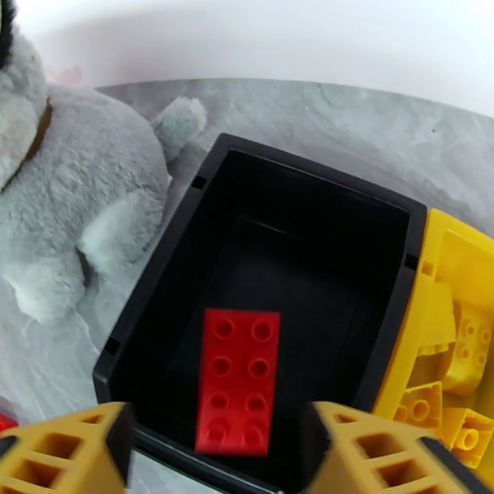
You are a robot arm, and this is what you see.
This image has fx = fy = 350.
Prompt: Which way should you move, and how far in each direction, so you point directly at the yellow bin at pixel column 442, row 236?
Response: right: 112mm, then up: 26mm

Prompt: What is the remaining forward travel for the fingers to reach the yellow bin at pixel column 442, row 236?
Response: 72mm

Prompt: My fingers vs the plush dog at pixel column 3, row 162: how far apart, left to right?
Response: left: 92mm

Prompt: Relative to the gripper, how far over to the left or right is the black bin at pixel column 328, row 175?
Response: right: 55mm

Prompt: Estimate how much forward motion is left before the fingertips draw level with the plush dog at pixel column 3, row 162.
Response: 68mm

Prompt: Distance of the black bin at pixel column 328, row 175 from the lens?
Response: 163mm

